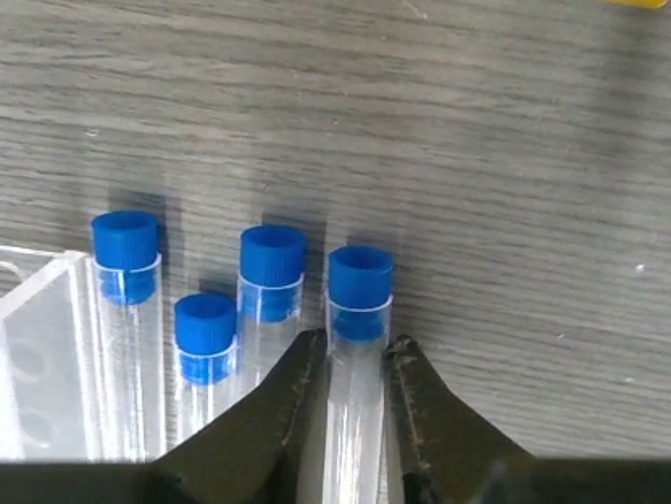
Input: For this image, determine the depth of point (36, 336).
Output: 138 mm
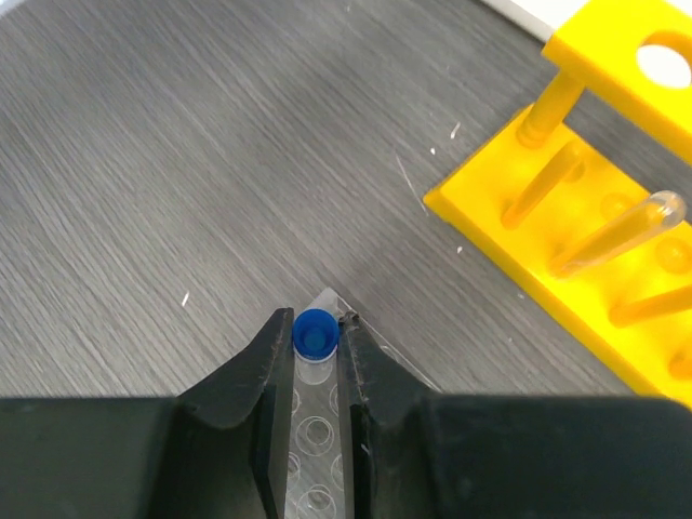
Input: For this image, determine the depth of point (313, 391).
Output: 205 mm
